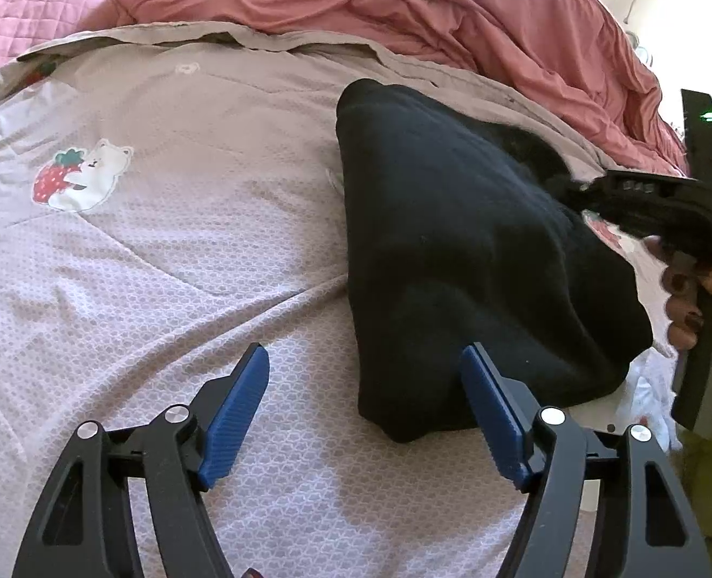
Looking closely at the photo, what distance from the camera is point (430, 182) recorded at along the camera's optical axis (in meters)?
0.163

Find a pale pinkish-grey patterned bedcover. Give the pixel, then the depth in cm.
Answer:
(159, 269), 15.6 cm

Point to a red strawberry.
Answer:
[50, 182]

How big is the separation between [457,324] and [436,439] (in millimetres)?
54

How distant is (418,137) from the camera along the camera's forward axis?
187mm

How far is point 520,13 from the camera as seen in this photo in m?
0.408

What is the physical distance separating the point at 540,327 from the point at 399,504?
0.108 m

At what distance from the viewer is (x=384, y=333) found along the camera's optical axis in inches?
5.07

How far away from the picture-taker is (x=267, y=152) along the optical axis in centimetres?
23.9

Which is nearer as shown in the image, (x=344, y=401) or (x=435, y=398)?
(x=435, y=398)

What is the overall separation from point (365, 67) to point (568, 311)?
0.445m

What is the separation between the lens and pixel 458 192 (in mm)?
162

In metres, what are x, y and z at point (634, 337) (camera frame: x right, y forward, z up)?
(0.179, 0.157, -0.035)

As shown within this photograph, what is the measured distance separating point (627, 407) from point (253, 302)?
260 millimetres

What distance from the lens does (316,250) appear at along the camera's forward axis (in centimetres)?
19.2

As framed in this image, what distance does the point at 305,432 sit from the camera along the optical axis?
126 millimetres

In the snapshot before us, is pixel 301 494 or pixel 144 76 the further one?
pixel 144 76

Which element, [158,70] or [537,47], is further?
[537,47]

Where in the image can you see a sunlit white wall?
(684, 12)

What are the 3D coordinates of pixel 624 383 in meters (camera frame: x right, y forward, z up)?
(0.200, 0.182, -0.075)
